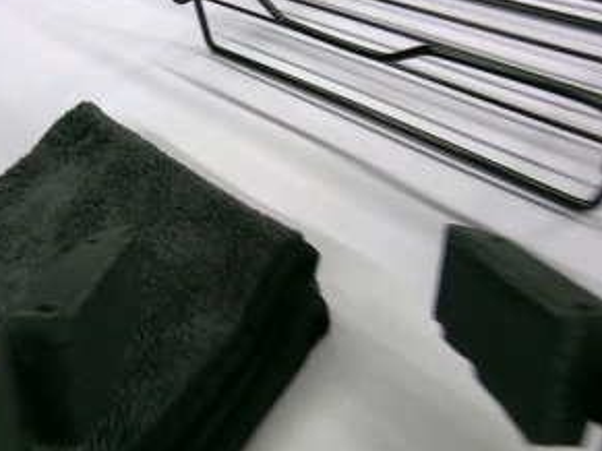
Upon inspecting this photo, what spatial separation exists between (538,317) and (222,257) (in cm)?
9.8

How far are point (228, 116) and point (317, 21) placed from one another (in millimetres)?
87

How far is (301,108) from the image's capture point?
8.48 inches

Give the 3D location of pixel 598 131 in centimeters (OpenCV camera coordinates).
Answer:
(11.7, -3.7, 19.3)

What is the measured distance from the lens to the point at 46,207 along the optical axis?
0.550 feet

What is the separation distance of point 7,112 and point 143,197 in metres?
0.138

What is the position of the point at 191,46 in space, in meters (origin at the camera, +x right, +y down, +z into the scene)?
(-0.064, -0.104, 0.255)

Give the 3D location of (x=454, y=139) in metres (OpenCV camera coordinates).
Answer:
(0.063, -0.036, 0.196)

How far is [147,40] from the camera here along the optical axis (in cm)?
26.4

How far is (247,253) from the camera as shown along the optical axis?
0.468 feet

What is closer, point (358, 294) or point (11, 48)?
point (358, 294)

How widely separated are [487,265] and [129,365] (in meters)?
0.101

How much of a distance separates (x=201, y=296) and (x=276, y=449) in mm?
50

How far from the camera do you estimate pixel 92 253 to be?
8.1 centimetres

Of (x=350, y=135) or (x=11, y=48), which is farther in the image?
(x=11, y=48)

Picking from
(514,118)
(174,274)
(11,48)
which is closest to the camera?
(174,274)

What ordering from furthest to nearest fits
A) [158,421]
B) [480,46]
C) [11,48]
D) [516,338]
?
[11,48] > [480,46] > [158,421] > [516,338]

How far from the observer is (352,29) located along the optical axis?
0.249 metres

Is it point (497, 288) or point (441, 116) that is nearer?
point (497, 288)

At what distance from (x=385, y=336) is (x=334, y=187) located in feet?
0.213

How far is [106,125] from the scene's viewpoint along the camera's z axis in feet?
0.622

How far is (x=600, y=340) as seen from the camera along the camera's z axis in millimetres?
69

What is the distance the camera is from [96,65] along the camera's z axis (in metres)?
0.254
